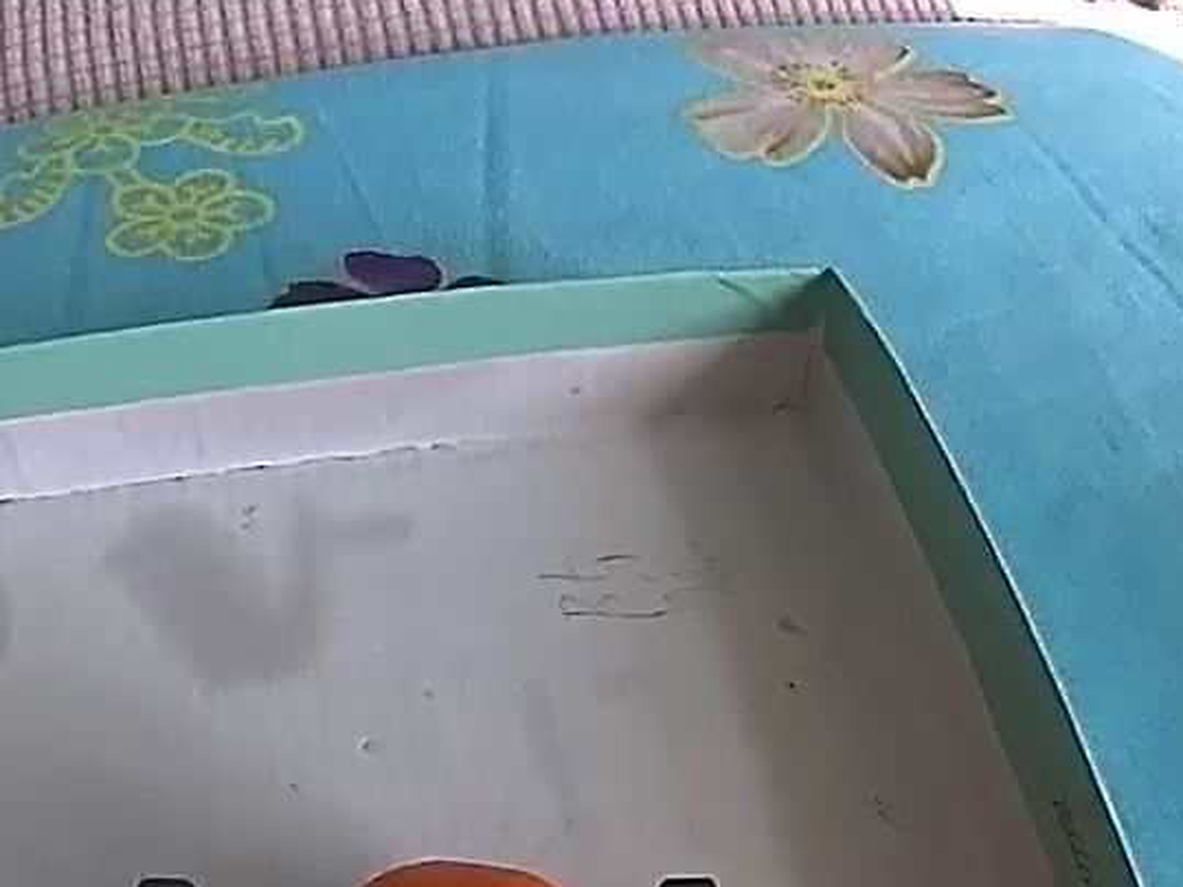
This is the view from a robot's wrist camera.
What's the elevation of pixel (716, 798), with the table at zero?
0.0 centimetres.
